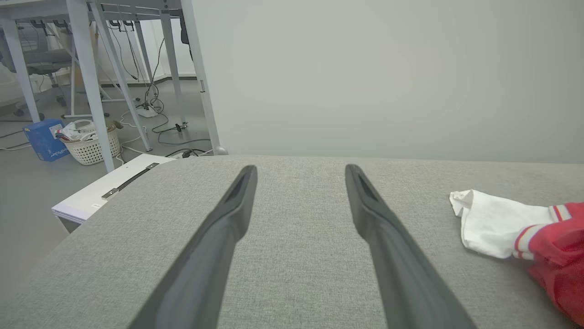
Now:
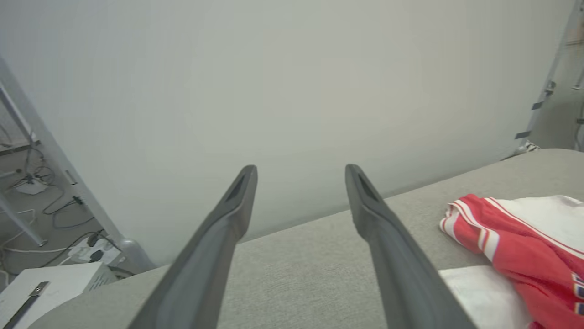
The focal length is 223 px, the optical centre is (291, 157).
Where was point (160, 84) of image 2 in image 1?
[282, 24]
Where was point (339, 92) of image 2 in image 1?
[425, 58]
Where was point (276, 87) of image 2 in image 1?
[370, 43]
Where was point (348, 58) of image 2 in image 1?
[443, 27]
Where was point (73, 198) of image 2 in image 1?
[175, 125]
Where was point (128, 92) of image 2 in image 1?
[259, 27]
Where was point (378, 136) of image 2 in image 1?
[454, 111]
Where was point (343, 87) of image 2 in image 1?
[431, 54]
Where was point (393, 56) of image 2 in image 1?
[488, 33]
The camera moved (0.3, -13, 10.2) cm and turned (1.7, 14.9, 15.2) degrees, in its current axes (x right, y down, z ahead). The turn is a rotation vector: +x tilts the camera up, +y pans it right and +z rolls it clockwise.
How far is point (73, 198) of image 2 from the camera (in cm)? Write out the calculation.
In image 1: (175, 125)
Lens distortion: too large to triangulate
Depth ≈ 119.2 cm
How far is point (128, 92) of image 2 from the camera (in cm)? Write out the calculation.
In image 1: (259, 27)
Lens distortion: small
Corrected for the turn = (259, 27) rotated by (-1.7, -14.9, -15.2) degrees = (162, 46)
Shift in y = 46 − 92 = -46 px
Pixels from centre = 46 − 157 = -111 px
Depth = (focal length × move down − pixels from centre × move ahead) ÷ shift = (223 × (-13) − (-111) × 10.2) ÷ (-46) = (-2899 − (-1132.2)) ÷ (-46) = -1766.8 ÷ (-46) = 38.4 cm
